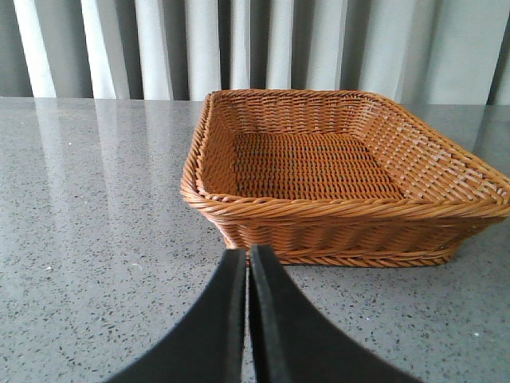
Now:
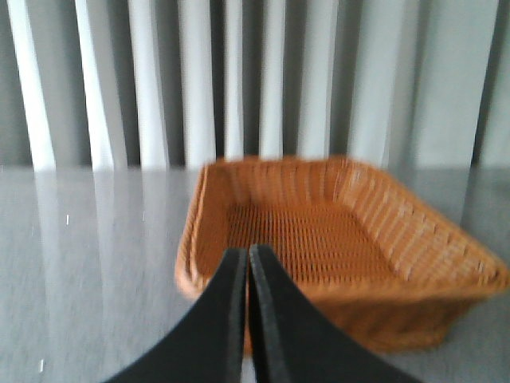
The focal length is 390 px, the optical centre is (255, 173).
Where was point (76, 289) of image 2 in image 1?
[81, 204]
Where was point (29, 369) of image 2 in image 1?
[35, 274]
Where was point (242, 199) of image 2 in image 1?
[249, 128]
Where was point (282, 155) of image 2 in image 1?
[290, 89]
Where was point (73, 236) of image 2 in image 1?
[77, 158]
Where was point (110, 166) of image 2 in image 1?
[112, 95]
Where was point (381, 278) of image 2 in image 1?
[390, 203]
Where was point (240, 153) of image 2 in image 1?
[247, 85]
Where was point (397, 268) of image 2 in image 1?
[409, 191]
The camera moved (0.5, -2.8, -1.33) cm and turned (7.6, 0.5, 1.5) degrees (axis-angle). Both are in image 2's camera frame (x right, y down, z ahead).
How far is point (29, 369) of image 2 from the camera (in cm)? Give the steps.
In image 1: (35, 274)
Lens distortion: small
With the camera's turn undone = (35, 274) rotated by (-7.6, -0.5, -1.5) degrees = (24, 338)
Disparity in y = 338 - 369 = -31 px
Pixels from centre = 338 - 173 = 165 px
Depth = (focal length · move down - pixels from centre · move ahead) / disparity = (390 · (-2.8) - 165 · (-1.33)) / (-31) = (-1092 - (-219.45)) / (-31) = -872.55 / (-31) = 28.1 cm
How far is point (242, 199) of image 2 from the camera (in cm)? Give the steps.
In image 1: (249, 128)
Lens distortion: small
With the camera's turn undone = (249, 128) rotated by (-7.6, -0.5, -1.5) degrees = (245, 180)
Disparity in y = 180 - 199 = -19 px
Pixels from centre = 180 - 173 = 7 px
Depth = (focal length · move down - pixels from centre · move ahead) / disparity = (390 · (-2.8) - 7 · (-1.33)) / (-19) = (-1092 - (-9.31)) / (-19) = -1082.69 / (-19) = 57.0 cm
